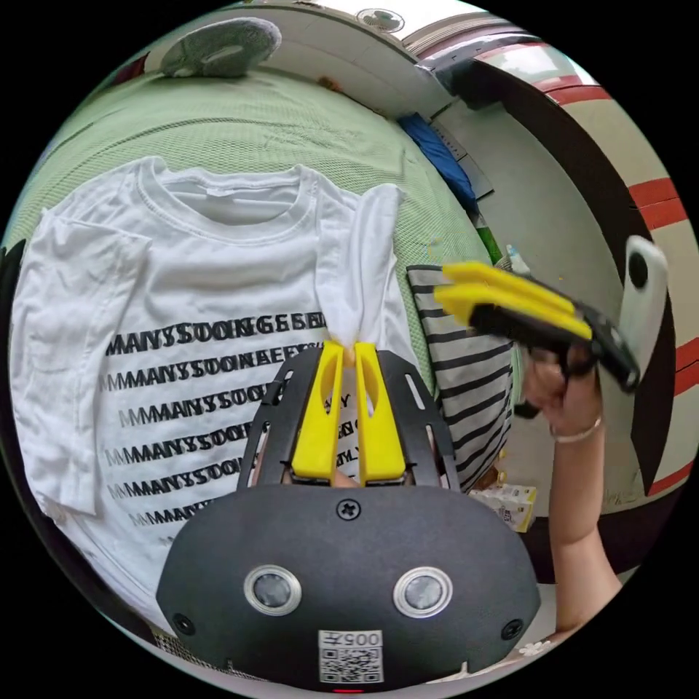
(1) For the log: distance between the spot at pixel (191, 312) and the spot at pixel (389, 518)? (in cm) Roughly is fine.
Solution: 23 centimeters
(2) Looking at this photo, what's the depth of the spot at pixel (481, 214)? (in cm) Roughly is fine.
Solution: 106 centimeters
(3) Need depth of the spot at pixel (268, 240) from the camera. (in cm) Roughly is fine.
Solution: 22 centimeters
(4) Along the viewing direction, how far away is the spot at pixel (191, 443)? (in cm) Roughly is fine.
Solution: 15 centimeters
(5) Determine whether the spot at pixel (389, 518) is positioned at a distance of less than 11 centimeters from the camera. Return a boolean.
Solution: True
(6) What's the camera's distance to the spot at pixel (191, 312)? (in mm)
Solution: 165 millimeters
